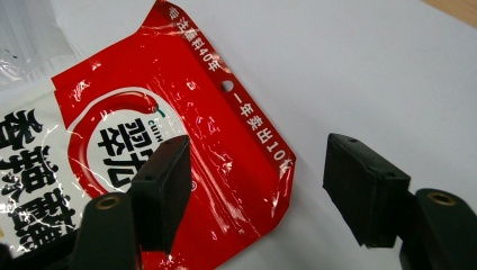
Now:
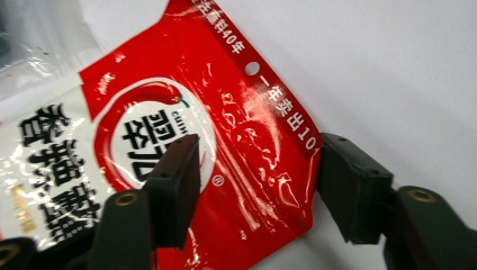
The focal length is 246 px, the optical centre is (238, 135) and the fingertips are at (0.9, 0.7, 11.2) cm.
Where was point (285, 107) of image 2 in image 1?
[255, 122]
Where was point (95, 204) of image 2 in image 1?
[69, 209]
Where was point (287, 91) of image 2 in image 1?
[258, 109]
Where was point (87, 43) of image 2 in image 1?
[61, 49]
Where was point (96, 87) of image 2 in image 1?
[70, 93]
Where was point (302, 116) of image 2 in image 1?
[271, 132]
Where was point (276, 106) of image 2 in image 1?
[247, 121]
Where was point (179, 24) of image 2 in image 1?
[157, 37]
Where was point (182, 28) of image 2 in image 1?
[160, 42]
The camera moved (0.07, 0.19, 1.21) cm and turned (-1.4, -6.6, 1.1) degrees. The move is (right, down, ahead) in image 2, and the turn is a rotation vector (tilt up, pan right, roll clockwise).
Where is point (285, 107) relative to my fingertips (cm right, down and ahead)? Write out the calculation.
Match in image 1: (255, 122)
Lens distortion: small
Corrected for the turn = (255, 122) rotated by (1.4, 6.6, -1.1) degrees = (284, 115)
Parallax in y = 115 - 107 = 8 px, too small to triangulate
Depth ≈ 12.3 cm
Right of the camera = (x - centre x) × depth / focal length = (285 - 238) × 12.3 / 246 = 2.4 cm
Down from the camera = (y - centre y) × depth / focal length = (107 - 135) × 12.3 / 246 = -1.4 cm
Offset = (right, down, depth) - fingertips = (2.4, -1.4, 12.3) - (0.9, 0.7, 11.2) = (1.5, -2.1, 1.1) cm
If I closed now, would that point be between the fingertips? no
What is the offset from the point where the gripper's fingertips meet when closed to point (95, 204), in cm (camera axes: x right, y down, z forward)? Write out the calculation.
Match in image 1: (69, 209)
Lens distortion: small
Corrected for the turn = (69, 209) rotated by (1.4, 6.6, -1.1) degrees = (110, 201)
Parallax in x = 110 - 95 = 15 px
Pixels from centre = 110 - 238 = -128 px
Depth = (focal length × move right - pixels from centre × move ahead) / parallax = (246 × 0.07 - (-128) × 1.21) / 15 = (17.22 - (-154.88)) / 15 = 172.1 / 15 = 11.5 cm
Right of the camera = (x - centre x) × depth / focal length = (95 - 238) × 11.5 / 246 = -6.7 cm
Down from the camera = (y - centre y) × depth / focal length = (204 - 135) × 11.5 / 246 = 3.2 cm
Offset = (right, down, depth) - fingertips = (-6.7, 3.2, 11.5) - (0.9, 0.7, 11.2) = (-7.6, 2.5, 0.3) cm
If I closed now, would that point be between the fingertips? no
